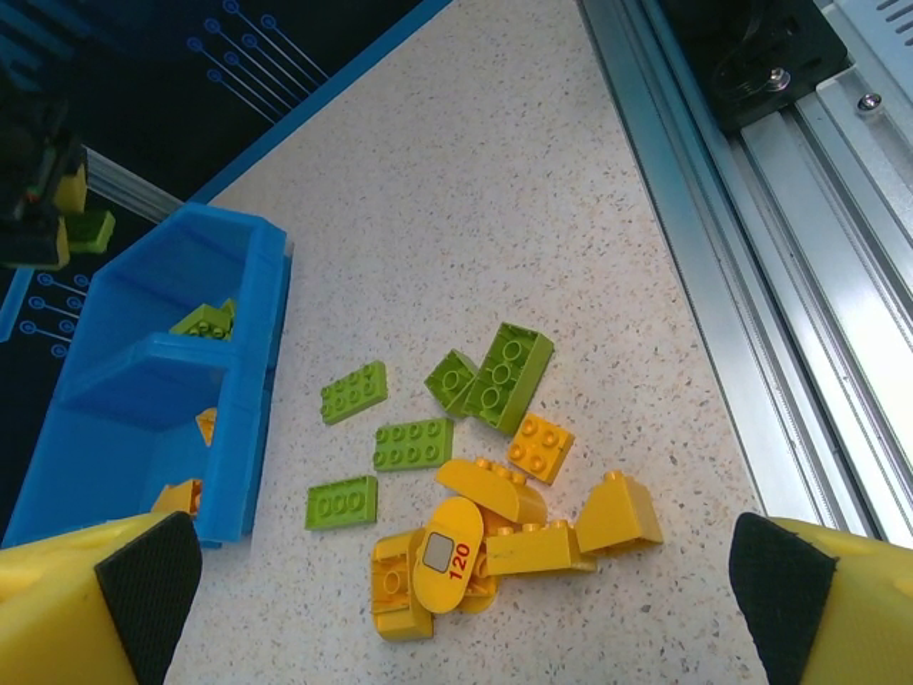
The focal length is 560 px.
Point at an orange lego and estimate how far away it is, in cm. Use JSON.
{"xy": [539, 445], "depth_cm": 32.2}
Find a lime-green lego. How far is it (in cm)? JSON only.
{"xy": [422, 443], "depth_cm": 37.8}
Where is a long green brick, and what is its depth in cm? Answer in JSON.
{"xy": [360, 391], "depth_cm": 43.6}
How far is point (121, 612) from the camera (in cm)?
7.4
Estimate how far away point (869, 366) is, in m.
0.248
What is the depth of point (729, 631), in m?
0.243
